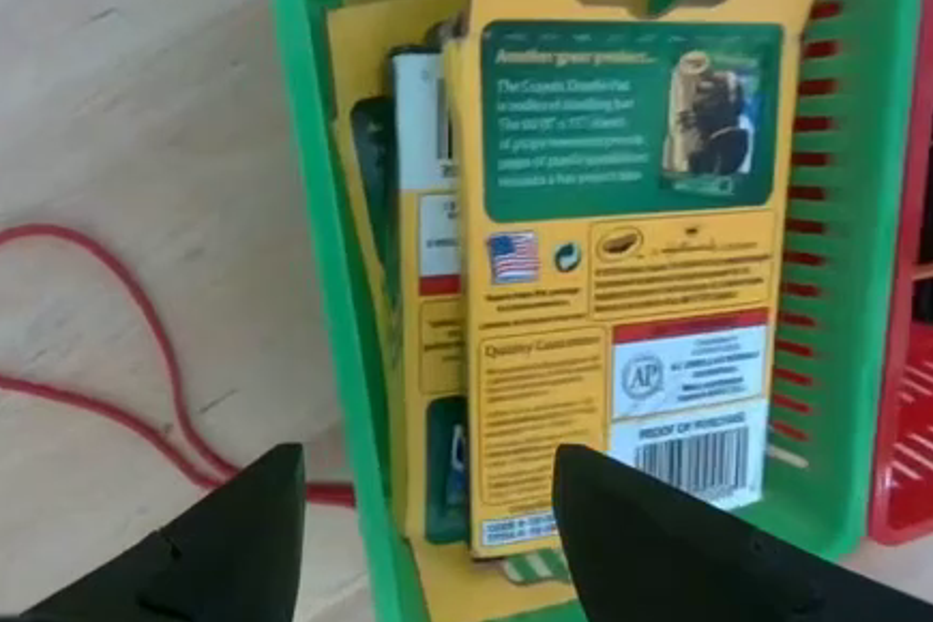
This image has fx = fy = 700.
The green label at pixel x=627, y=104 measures 3.2 cm across.
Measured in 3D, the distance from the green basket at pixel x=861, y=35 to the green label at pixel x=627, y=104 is 4.6 cm.
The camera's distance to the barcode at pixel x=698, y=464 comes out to 14.2 cm.
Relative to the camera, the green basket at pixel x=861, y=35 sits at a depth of 12.5 cm.
